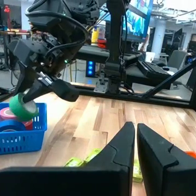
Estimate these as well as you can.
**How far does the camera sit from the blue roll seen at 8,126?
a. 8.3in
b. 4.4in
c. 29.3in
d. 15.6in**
d

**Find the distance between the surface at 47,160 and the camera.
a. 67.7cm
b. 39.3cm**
b

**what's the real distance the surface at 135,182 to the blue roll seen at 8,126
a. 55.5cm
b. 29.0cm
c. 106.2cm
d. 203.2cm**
b

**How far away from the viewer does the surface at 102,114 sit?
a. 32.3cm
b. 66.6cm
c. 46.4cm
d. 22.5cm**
b

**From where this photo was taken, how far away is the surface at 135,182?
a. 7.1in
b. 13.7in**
b

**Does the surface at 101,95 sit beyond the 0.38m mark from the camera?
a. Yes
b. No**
a

